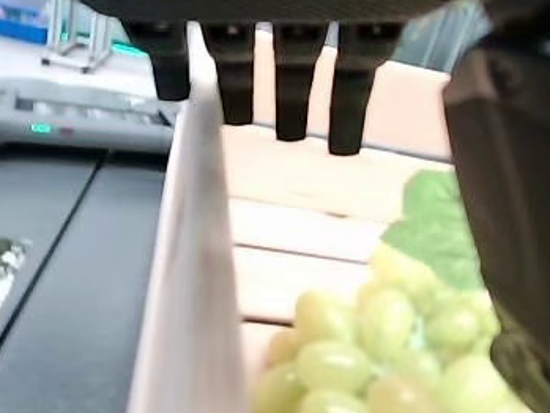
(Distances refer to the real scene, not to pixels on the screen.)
Operator: What distance is there between the spot at x=183, y=320 and the spot at x=475, y=405?
Robot: approximately 4.3in
Operator: i need the depth for the spot at x=547, y=368
Robot: approximately 3.0in
Operator: Distance between the spot at x=234, y=14 and the spot at x=547, y=368 please
Robot: approximately 2.8in
Operator: Who is nearer to the camera, the spot at x=234, y=14 or the spot at x=55, y=136?
Robot: the spot at x=234, y=14
Operator: Could you tell me how far apart the spot at x=55, y=136 and the spot at x=371, y=346 really are?
Robot: approximately 12.4in
Operator: What's the camera's distance to the spot at x=475, y=405?
Robot: approximately 5.9in
Operator: How far does the spot at x=183, y=320 lie from the point of view of this shot?
Robot: approximately 3.4in
Operator: Report the depth value at the spot at x=183, y=210.
Robot: approximately 4.0in
